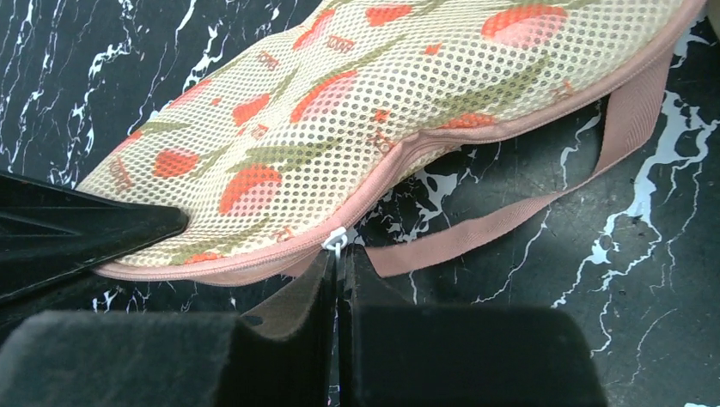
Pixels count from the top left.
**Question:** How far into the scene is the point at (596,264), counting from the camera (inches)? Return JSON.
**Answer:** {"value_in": 7.3}

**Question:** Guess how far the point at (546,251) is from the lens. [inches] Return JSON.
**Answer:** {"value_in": 7.7}

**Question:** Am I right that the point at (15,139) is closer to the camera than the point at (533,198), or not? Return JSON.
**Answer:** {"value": false}

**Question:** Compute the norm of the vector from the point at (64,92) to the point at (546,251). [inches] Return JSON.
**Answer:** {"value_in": 18.4}

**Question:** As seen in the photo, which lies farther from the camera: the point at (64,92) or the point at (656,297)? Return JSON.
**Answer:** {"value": "point at (64,92)"}

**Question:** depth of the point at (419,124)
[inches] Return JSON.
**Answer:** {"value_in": 5.4}

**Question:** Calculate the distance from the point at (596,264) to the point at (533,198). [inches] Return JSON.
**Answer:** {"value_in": 1.8}

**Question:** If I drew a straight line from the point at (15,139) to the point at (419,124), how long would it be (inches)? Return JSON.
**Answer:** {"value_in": 19.6}

